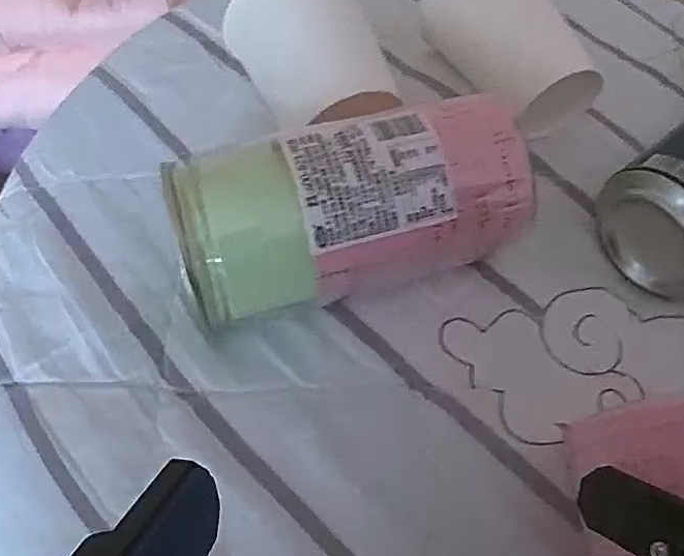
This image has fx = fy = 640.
What is the Euclidean distance between pixel (185,175) and pixel (344,87)?
A. 0.314 m B. 0.083 m C. 0.161 m
B
Measure the straight-line distance from pixel (80,32) to pixel (70,273).
A. 0.913 m B. 0.576 m
B
So how far away from us is pixel (80,32) in this picture?
A. 0.705 m B. 1.416 m
A
Which object has the greater depth, pixel (344,87) or pixel (185,175)?
A. pixel (344,87) B. pixel (185,175)
A
Tell me by how much pixel (70,273) is farther from the camera than pixel (140,467).
A. 0.071 m B. 0.046 m C. 0.020 m D. 0.030 m
B
depth of pixel (439,228)
A. 0.223 m B. 0.131 m
A
